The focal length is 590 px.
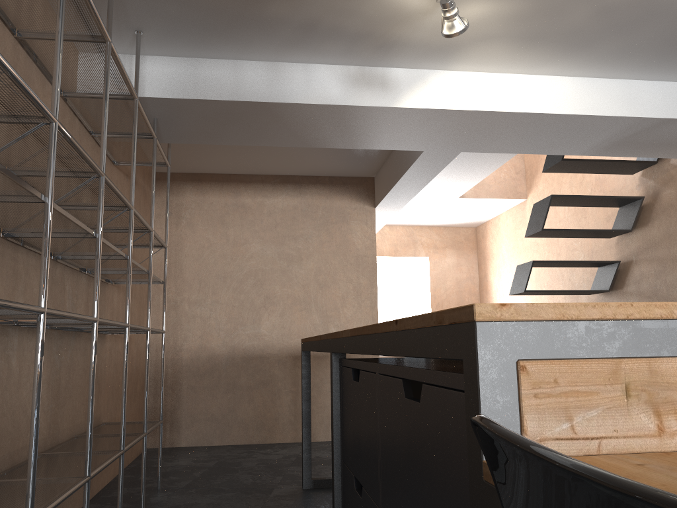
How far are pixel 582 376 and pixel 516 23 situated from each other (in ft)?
8.66

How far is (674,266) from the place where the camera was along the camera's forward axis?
4.52 meters

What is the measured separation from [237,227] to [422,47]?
299cm

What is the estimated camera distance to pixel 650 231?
4.80 meters

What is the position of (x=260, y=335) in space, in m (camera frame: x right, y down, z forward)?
(-0.74, 0.79, 5.56)

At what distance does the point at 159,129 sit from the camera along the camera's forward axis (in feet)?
12.1

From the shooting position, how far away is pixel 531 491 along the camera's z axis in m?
0.34

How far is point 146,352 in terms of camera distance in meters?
3.30

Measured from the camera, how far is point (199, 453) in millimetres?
4966

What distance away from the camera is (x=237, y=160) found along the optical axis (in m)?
5.36

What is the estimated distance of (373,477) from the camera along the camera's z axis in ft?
5.22

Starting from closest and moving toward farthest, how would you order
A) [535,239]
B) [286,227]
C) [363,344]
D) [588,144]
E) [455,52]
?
[363,344] → [455,52] → [588,144] → [286,227] → [535,239]

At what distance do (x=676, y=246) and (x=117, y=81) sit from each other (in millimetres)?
4098

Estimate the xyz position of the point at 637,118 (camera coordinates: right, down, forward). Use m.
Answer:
(1.86, -0.84, 3.64)

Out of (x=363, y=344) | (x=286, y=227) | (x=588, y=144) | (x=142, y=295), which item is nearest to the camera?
(x=363, y=344)

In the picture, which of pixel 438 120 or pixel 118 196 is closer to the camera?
pixel 118 196

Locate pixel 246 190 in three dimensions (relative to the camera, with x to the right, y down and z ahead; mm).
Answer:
(-900, -615, 5765)

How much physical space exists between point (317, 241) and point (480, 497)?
5.05m

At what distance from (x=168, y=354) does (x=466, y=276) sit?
182 inches

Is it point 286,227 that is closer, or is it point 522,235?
point 286,227

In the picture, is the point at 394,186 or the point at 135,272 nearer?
the point at 135,272

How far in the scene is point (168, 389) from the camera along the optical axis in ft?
17.6

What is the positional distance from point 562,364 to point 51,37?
2.38m
